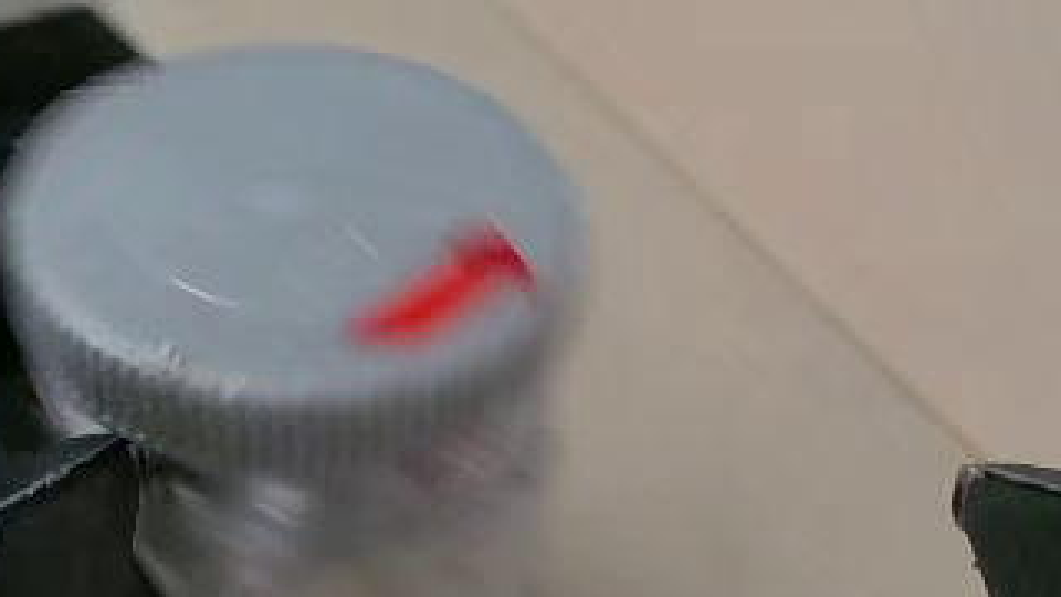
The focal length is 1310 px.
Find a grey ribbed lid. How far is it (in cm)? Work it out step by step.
Position in the image: (296, 257)
Edge pixels: (1, 260), (581, 260)
Apparent span = 581 - 1 = 580 px
True span: about 4.9 cm
Depth = focal length * true span / apparent span = 1310 * 4.9 / 580 = 11.1 cm
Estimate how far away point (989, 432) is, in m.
0.38
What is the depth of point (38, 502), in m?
0.08
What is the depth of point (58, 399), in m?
0.11
